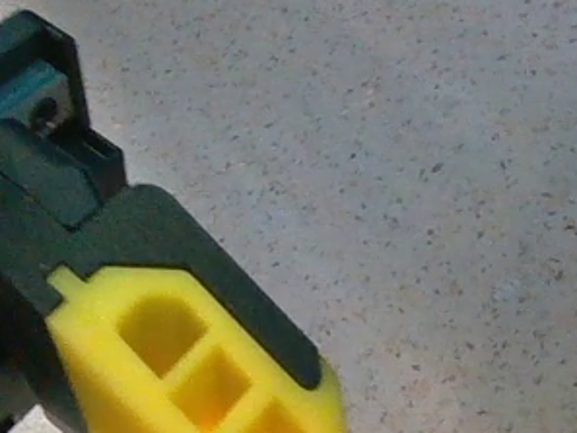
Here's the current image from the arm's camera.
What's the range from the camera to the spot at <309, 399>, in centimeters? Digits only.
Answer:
11.0
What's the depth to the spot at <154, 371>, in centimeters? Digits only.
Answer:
11.3
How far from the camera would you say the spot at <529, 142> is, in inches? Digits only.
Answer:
11.5
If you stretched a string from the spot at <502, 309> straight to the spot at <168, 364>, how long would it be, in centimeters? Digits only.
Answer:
17.4
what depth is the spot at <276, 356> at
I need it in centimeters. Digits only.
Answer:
11.1
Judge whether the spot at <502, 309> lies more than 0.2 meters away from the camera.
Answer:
yes
